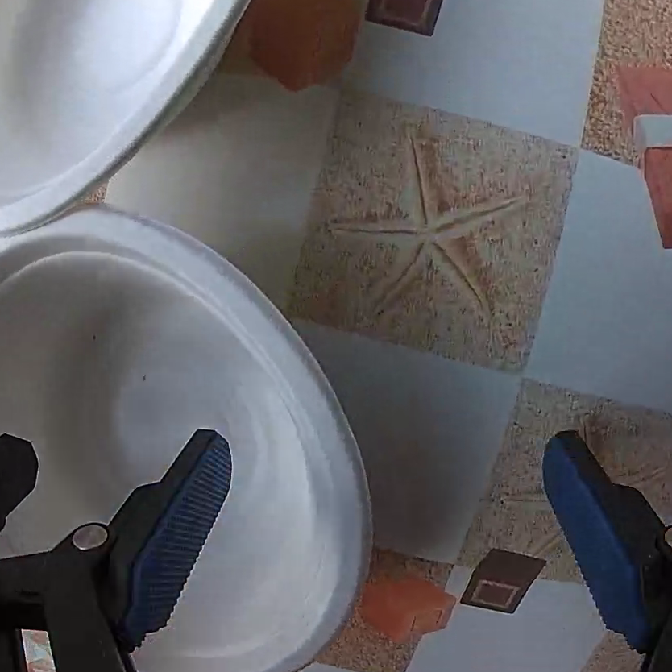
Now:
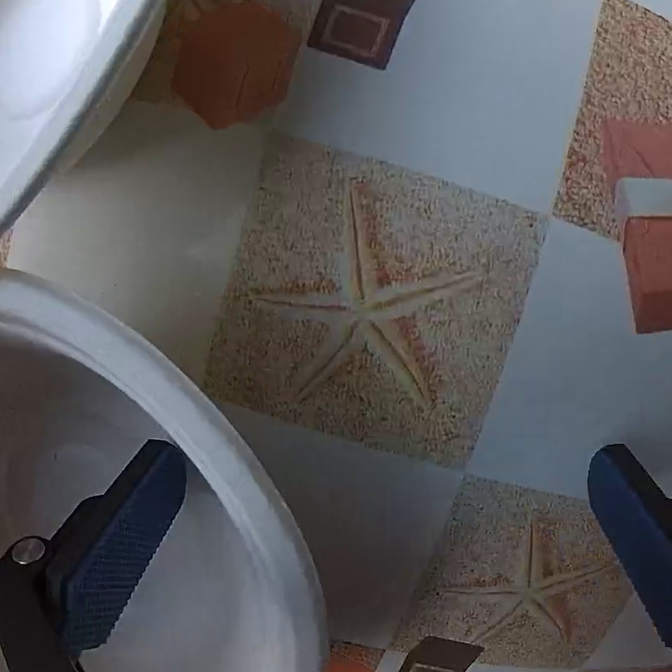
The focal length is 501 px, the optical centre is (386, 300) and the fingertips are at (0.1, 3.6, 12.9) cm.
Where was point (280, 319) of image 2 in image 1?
[356, 244]
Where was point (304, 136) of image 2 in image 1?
[369, 92]
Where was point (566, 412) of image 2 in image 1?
[610, 319]
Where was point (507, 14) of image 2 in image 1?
out of view
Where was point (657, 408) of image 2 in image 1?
out of view
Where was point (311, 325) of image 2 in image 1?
[383, 247]
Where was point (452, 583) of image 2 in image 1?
[515, 491]
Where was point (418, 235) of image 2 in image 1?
[470, 168]
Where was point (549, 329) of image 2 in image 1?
[587, 245]
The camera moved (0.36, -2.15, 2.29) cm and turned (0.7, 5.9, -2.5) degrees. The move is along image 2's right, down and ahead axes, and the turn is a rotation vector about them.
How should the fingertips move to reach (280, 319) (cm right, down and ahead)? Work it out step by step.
Same point in image 1: (356, 244)
Lens distortion: small
Without the rotation = (356, 244) rotated by (-0.7, -5.9, 2.5) degrees = (306, 247)
Parallax in y = 247 - 319 = -72 px
Pixels from centre = 247 - 300 = -53 px
Depth = (focal length * move down - pixels from centre * move ahead) / parallax = (501 * (-2.15) - (-53) * 2.29) / (-72) = (-1077.15 - (-121.37)) / (-72) = -955.78 / (-72) = 13.3 cm
Right of the camera = (x - centre x) * depth / focal length = (280 - 386) * 13.3 / 501 = -2.8 cm
Down from the camera = (y - centre y) * depth / focal length = (319 - 300) * 13.3 / 501 = 0.5 cm
Offset = (right, down, depth) - fingertips = (-2.8, 0.5, 13.3) - (0.1, 3.6, 12.9) = (-2.9, -3.1, 0.4) cm
Would closing now pinch that exact spot? no
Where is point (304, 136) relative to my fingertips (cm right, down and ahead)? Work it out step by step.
Same point in image 1: (369, 92)
Lens distortion: too large to triangulate
Depth: about 12.5 cm
Right of the camera: about -2.2 cm
Down from the camera: about -4.3 cm
Offset = (right, down, depth) - fingertips = (-2.2, -4.3, 12.5) - (0.1, 3.6, 12.9) = (-2.3, -7.9, -0.4) cm
Would closing now pinch that exact spot? no
